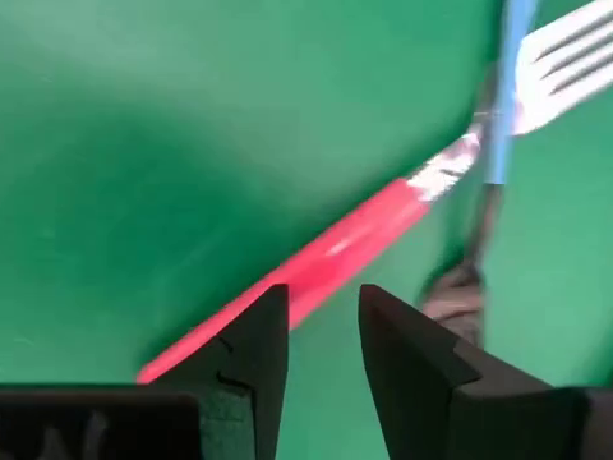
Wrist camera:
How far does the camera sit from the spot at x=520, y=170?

About 13.9 cm.

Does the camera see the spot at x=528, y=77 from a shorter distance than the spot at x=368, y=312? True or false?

False.

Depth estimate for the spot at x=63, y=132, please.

About 9.4 cm.

